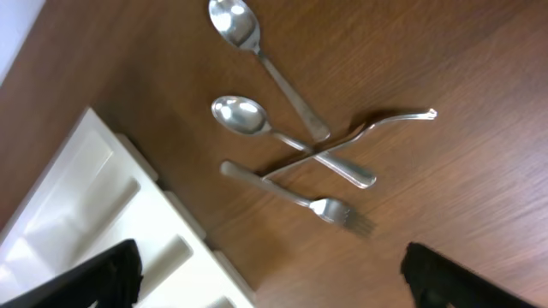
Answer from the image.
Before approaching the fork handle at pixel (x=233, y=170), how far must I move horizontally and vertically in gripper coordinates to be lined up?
left by 4.9 centimeters, down by 9.2 centimeters
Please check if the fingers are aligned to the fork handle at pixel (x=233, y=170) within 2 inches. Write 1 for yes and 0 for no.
0
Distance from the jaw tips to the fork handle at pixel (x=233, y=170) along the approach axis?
about 23.3 centimeters
